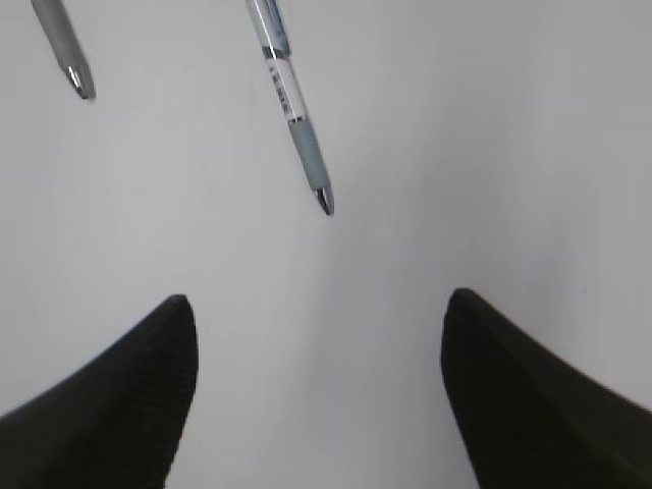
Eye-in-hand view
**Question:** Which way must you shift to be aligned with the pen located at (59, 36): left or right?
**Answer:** Left, no doubt.

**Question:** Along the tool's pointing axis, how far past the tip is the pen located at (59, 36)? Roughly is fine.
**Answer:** 17 cm forward.

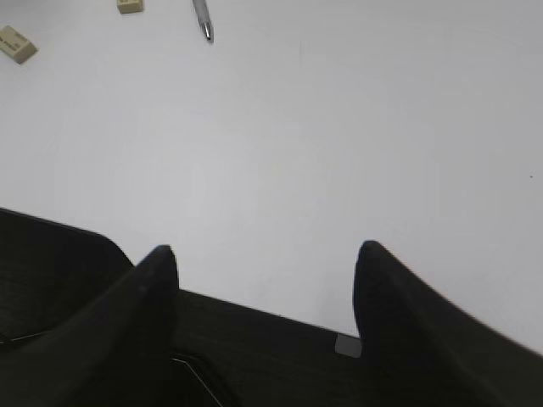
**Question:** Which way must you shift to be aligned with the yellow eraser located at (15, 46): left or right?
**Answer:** Left, no doubt.

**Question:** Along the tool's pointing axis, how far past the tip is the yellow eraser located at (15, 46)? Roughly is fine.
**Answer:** 30 cm forward.

